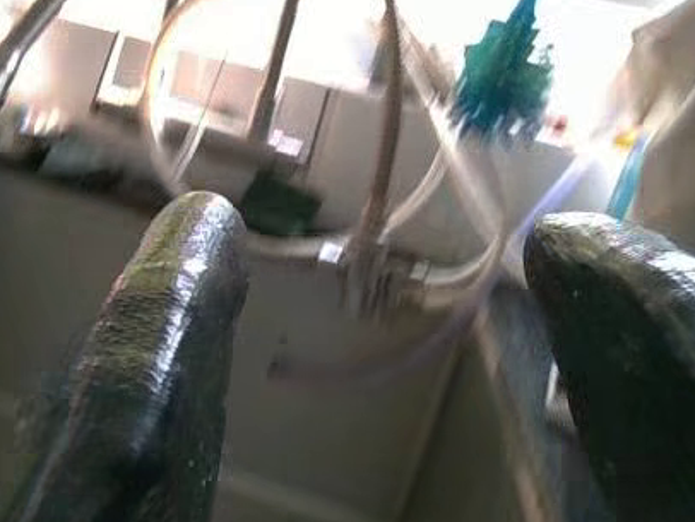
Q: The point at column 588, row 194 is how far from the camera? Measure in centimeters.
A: 54.7 centimetres from the camera.
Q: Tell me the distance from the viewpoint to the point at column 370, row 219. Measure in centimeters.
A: It's 41.7 centimetres away.
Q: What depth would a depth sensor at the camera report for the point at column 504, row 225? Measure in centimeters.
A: 46.8 centimetres or so.
